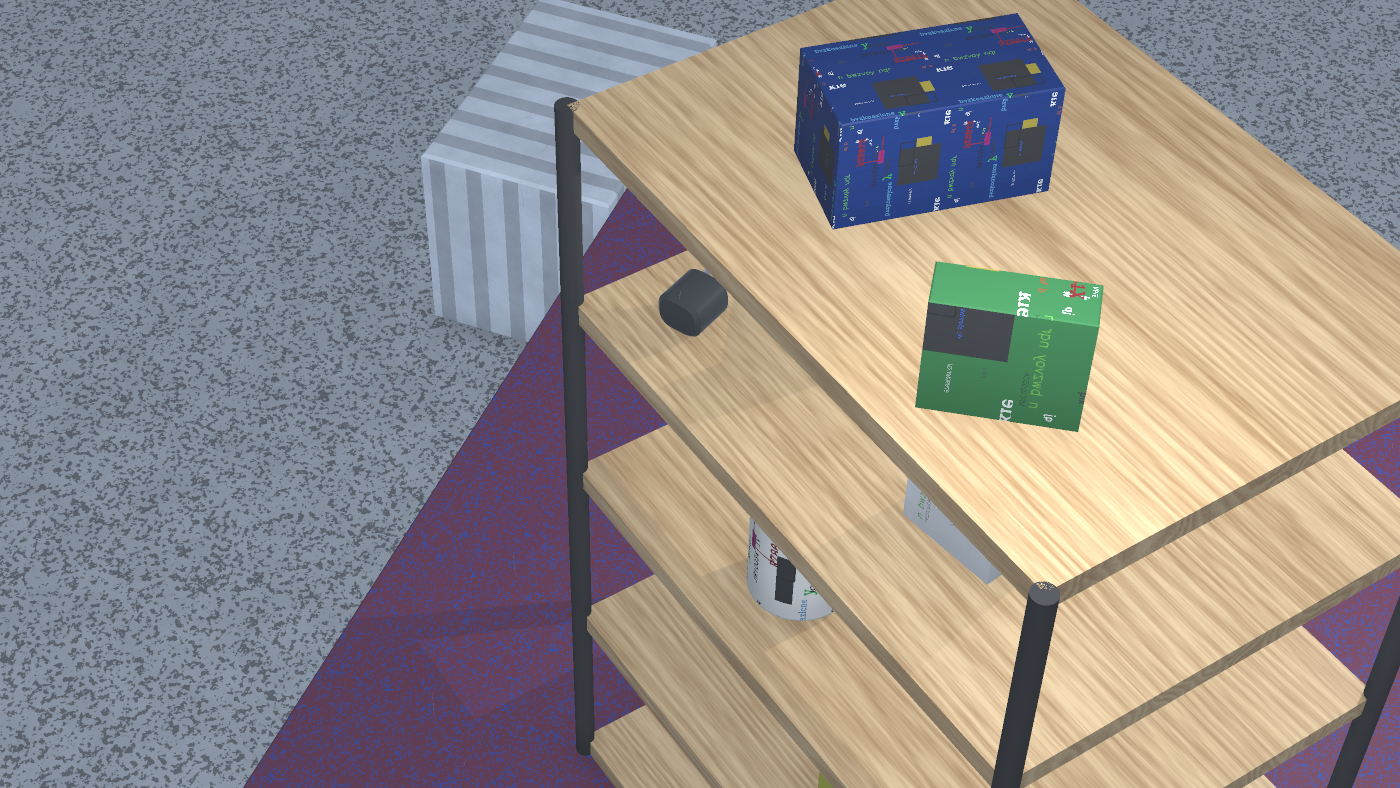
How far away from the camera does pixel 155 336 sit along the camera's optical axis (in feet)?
9.931

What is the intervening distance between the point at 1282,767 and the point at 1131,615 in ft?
1.860

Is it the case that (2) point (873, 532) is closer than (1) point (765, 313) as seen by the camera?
No

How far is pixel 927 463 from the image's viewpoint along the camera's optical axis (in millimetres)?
1090

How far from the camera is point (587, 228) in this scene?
2837mm

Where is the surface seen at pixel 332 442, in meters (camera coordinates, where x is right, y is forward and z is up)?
(-0.471, 2.898, -0.062)

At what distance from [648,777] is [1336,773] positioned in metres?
0.512

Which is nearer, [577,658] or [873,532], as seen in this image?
[873,532]

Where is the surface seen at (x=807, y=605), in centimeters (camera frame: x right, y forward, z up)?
(6.6, 139.0, -13.0)

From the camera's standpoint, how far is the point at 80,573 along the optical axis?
8.986 feet

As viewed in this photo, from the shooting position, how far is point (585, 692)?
1659 millimetres

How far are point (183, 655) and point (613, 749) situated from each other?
1.098 metres

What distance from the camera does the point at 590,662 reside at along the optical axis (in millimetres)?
1637

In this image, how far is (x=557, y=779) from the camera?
66.93 inches

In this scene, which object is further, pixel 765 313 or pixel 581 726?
pixel 581 726

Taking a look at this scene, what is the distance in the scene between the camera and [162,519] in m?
2.802

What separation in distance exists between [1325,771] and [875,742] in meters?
0.534

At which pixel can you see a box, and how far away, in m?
[926, 119], 1.169 m
